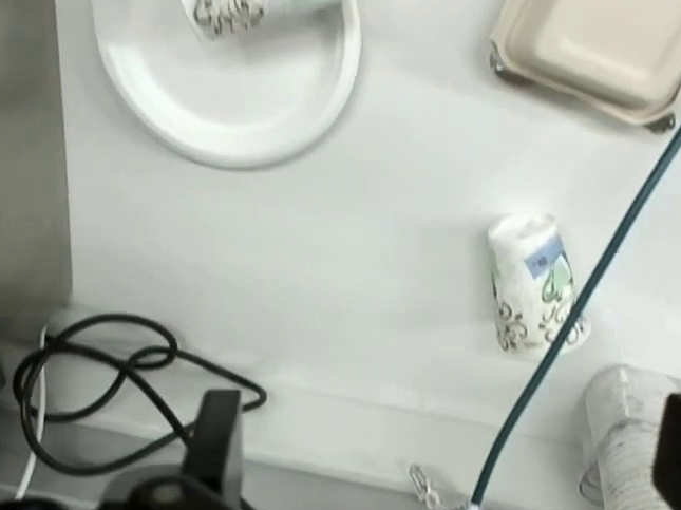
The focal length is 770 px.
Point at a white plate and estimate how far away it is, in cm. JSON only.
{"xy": [237, 98], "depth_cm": 68.8}
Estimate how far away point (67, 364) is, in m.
0.782
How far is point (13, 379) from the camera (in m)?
0.739
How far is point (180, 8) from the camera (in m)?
0.647
